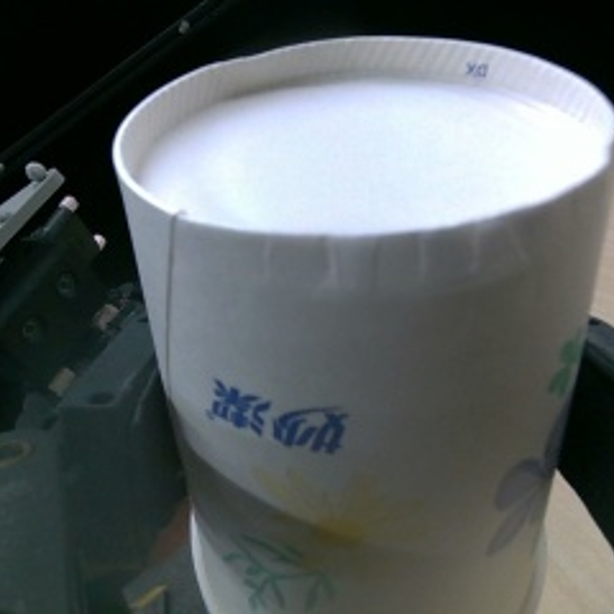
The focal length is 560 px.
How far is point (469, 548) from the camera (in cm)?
7.4
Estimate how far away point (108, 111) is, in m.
1.088
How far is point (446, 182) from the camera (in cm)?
6.5
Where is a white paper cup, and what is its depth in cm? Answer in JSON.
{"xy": [372, 257], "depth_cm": 5.1}
